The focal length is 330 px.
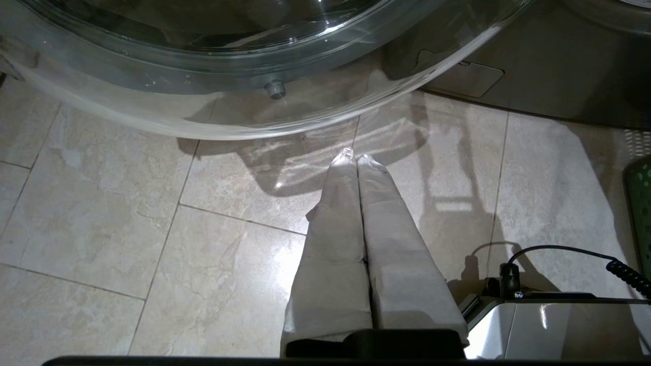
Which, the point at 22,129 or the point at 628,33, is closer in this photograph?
the point at 628,33

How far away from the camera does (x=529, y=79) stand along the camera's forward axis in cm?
62.9

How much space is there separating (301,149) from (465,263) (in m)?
0.431

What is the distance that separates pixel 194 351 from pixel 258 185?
36.1 centimetres

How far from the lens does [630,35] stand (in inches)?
18.97

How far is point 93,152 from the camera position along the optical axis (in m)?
0.746

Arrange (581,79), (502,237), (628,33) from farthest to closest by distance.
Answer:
(502,237) → (581,79) → (628,33)

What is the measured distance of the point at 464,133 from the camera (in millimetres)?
750

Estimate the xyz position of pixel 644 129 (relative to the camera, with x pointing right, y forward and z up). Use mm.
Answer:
(722, 728, 134)

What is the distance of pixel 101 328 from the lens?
2.204ft

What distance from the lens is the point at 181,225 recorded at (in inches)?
27.93

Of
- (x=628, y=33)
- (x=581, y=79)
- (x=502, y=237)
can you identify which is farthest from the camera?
(x=502, y=237)

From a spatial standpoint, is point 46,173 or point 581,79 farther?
point 46,173

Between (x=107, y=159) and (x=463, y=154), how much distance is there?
0.808 metres

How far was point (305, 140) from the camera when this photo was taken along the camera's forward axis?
2.464 ft

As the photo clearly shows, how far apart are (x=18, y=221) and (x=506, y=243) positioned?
1067 millimetres

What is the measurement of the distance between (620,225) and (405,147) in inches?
19.45

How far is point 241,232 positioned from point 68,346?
1.370 feet

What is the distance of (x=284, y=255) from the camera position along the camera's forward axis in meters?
0.695

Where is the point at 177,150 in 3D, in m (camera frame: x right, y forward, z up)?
(-0.332, 0.745, 0.086)

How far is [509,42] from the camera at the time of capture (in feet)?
1.798

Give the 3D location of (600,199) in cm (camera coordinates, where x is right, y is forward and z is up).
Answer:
(61.2, 71.5, -2.3)

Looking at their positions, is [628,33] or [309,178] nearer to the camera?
[628,33]
